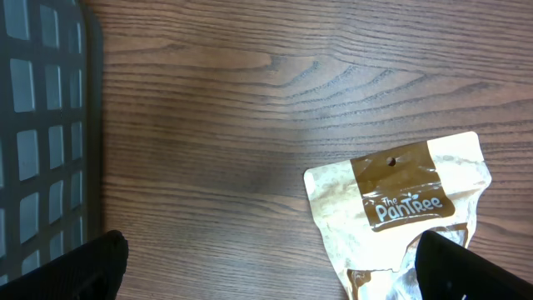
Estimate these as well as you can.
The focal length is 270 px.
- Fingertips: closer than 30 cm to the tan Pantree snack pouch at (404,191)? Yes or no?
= Yes
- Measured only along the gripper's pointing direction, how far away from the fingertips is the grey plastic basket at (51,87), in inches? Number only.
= 3.4
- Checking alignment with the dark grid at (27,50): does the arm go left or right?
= left
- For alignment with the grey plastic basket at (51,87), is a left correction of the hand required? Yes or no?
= Yes
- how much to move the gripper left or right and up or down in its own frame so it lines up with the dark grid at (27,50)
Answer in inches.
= 4.8 left and 2.3 up
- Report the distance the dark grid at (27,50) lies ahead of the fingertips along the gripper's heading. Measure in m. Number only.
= 0.075
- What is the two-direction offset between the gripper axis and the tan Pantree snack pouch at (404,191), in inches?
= 5.0 right and 2.8 down
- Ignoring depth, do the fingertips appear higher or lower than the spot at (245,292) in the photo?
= Higher
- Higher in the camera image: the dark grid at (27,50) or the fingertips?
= The dark grid at (27,50)
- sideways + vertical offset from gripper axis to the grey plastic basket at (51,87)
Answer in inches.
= 5.0 left and 1.4 up
